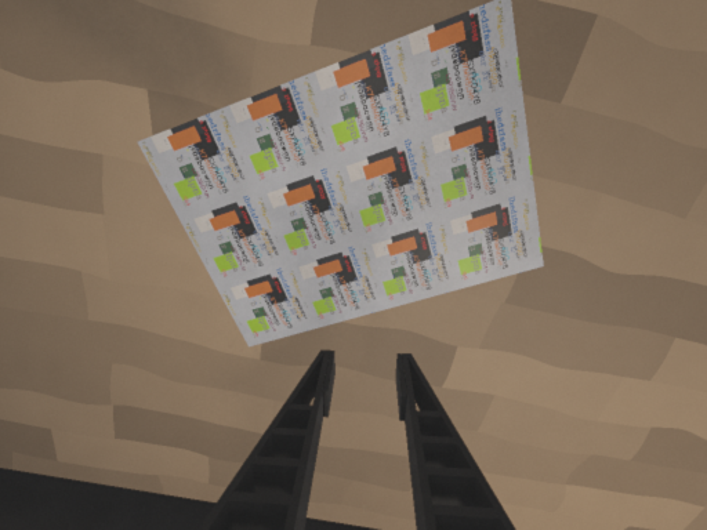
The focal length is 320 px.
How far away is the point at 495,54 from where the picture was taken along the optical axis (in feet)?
0.759

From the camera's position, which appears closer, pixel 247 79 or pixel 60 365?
pixel 247 79

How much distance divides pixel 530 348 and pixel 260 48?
359mm

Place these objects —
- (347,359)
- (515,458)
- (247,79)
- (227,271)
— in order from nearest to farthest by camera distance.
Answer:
(247,79) < (227,271) < (347,359) < (515,458)

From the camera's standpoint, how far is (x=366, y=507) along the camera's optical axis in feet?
1.405

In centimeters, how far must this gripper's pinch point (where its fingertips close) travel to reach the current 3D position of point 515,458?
37.7

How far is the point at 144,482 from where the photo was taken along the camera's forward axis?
1.381ft

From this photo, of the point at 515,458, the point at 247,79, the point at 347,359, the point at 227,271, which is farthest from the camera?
the point at 515,458

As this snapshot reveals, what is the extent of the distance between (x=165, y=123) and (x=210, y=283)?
141 millimetres

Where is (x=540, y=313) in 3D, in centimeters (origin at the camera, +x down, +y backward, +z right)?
(4.7, -31.1, 18.1)

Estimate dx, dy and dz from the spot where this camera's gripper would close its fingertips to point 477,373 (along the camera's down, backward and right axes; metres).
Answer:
(0.076, -0.214, 0.126)

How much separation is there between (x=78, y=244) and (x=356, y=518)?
0.468m

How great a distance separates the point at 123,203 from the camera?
28.0 cm

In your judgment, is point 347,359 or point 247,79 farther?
point 347,359

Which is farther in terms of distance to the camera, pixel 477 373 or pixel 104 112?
pixel 477 373

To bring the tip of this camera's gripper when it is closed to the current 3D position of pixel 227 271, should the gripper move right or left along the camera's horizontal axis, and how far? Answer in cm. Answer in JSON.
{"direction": "left", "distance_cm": 12.3}

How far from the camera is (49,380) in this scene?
14.13 inches

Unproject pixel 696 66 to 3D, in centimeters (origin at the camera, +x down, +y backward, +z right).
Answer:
(-14.3, -23.1, 24.7)

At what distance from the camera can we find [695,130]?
24.7cm

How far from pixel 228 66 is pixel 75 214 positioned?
19.1 centimetres

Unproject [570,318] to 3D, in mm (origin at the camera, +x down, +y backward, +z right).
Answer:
(52, -312, 211)

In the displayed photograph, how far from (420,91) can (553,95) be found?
3.90 inches

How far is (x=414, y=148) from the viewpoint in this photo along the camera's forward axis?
25.7cm

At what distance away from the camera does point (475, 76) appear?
0.237 meters

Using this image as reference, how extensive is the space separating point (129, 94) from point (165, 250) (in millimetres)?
128

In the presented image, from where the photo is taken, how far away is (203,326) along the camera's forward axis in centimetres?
32.6

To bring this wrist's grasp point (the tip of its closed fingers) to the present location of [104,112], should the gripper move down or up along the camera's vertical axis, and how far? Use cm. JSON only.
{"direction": "up", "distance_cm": 15.9}
